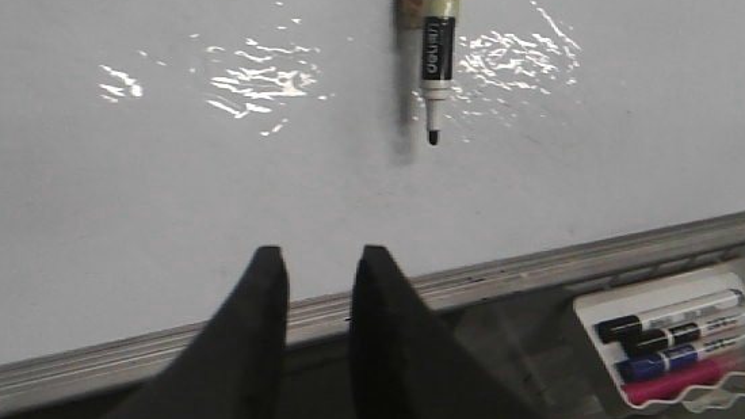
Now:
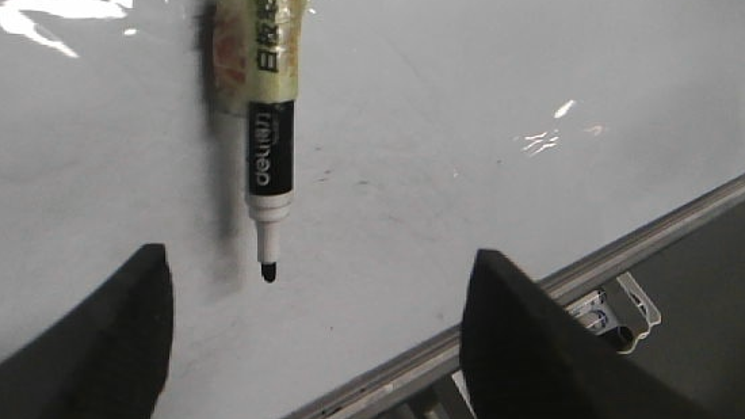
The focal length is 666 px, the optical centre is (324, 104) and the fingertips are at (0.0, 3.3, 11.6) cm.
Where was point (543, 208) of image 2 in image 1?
[671, 163]
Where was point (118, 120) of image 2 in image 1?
[339, 29]
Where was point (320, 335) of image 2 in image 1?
[469, 216]
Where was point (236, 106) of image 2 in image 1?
[415, 22]
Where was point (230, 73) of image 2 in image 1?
[413, 0]
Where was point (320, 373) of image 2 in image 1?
[468, 246]
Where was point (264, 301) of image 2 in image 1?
[428, 177]
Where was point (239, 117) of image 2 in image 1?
[417, 28]
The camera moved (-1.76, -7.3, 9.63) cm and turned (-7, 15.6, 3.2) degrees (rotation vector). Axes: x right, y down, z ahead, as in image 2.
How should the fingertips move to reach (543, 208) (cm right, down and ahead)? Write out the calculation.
In image 1: (671, 163)
Lens distortion: small
Without the rotation = (671, 163) rotated by (7, -15.6, -3.2) degrees = (464, 67)
Parallax in y = 67 − 208 = -141 px
Pixels from centre = 67 − 104 = -37 px
Depth = (focal length × move down − pixels from centre × move ahead) / parallax = (666 × (-7.3) − (-37) × 9.63) / (-141) = (-4861.8 − (-356.31)) / (-141) = -4505.49 / (-141) = 32.0 cm
Right of the camera = (x − centre x) × depth / focal length = (543 − 324) × 32.0 / 666 = 10.5 cm
Down from the camera = (y − centre y) × depth / focal length = (208 − 104) × 32.0 / 666 = 5.0 cm
Offset = (right, down, depth) − fingertips = (10.5, 5.0, 32.0) − (0.0, 3.3, 11.6) = (10.5, 1.7, 20.4) cm
Between the fingers? no
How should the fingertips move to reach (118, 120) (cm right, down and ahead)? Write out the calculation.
In image 1: (339, 29)
Lens distortion: small
Without the rotation = (339, 29) rotated by (7, -15.6, -3.2) degrees = (145, -55)
Parallax in y = -55 − 120 = -175 px
Pixels from centre = -55 − 104 = -159 px
Depth = (focal length × move down − pixels from centre × move ahead) / parallax = (666 × (-7.3) − (-159) × 9.63) / (-175) = (-4861.8 − (-1531.17)) / (-175) = -3330.63 / (-175) = 19.0 cm
Right of the camera = (x − centre x) × depth / focal length = (118 − 324) × 19.0 / 666 = -5.9 cm
Down from the camera = (y − centre y) × depth / focal length = (120 − 104) × 19.0 / 666 = 0.5 cm
Offset = (right, down, depth) − fingertips = (-5.9, 0.5, 19.0) − (0.0, 3.3, 11.6) = (-5.9, -2.8, 7.4) cm
Between the fingers? no
